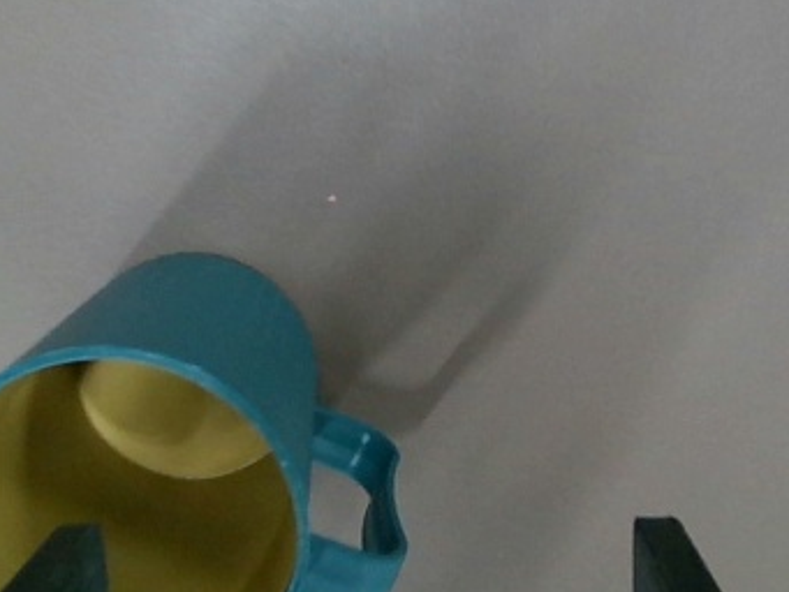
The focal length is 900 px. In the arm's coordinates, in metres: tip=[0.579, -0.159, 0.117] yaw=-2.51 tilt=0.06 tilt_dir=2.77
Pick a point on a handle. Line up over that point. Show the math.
Handle: pixel (348, 579)
Spot straight below the gripper: (378, 335)
Offset right in the image ≈ -0.007 m
Offset up in the image ≈ -0.040 m
Image right, in the arm's axes = (cos(yaw), sin(yaw)) = (cos(-2.51), sin(-2.51)) = (-0.807, -0.590)
Image up, in the arm's axes = (-sin(yaw), cos(yaw)) = (0.590, -0.807)
Move = offset right × image right + offset up × image up = -0.007 × (-0.807, -0.590) + (-0.040) × (0.590, -0.807) = (-0.018, 0.036) m
New position = tip + move = (0.579, -0.159) + (-0.018, 0.036) = (0.561, -0.123) m
Distance to move = √((-0.018)² + 0.036²) = 0.040 m
Lined up already (within 0.02 m)? 0.040 ≥ 0.02, so no
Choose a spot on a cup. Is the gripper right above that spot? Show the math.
Cup: pixel (163, 422)
Spot straight below the gripper: (378, 335)
Offset right in the image ≈ -0.067 m
Offset up in the image ≈ -0.023 m
Image right, in the arm's axes = (cos(yaw), sin(yaw)) = (cos(-2.51), sin(-2.51)) = (-0.807, -0.590)
Image up, in the arm's axes = (-sin(yaw), cos(yaw)) = (0.590, -0.807)
Move = offset right × image right + offset up × image up = -0.067 × (-0.807, -0.590) + (-0.023) × (0.590, -0.807) = (0.040, 0.058) m
New position = tip + move = (0.579, -0.159) + (0.040, 0.058) = (0.619, -0.101) m
Distance to move = √(0.040² + 0.058²) = 0.070 m
Lined up (within 0.02 m)? 0.070 ≥ 0.02, so no
